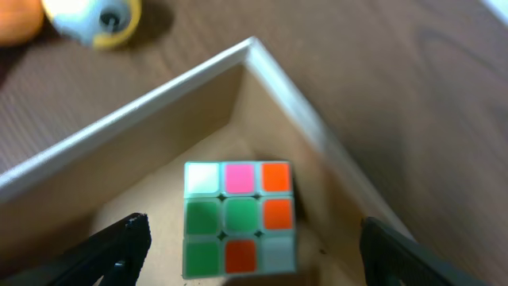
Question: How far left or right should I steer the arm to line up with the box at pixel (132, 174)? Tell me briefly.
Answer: Looks like 73 millimeters to the left.

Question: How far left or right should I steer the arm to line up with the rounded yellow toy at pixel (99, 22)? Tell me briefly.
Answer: Looks like 99 millimeters to the left.

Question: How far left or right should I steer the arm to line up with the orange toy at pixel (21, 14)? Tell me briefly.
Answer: Looks like 147 millimeters to the left.

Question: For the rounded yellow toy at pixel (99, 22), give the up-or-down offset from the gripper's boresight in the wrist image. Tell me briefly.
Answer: Offset is 73 millimeters up.

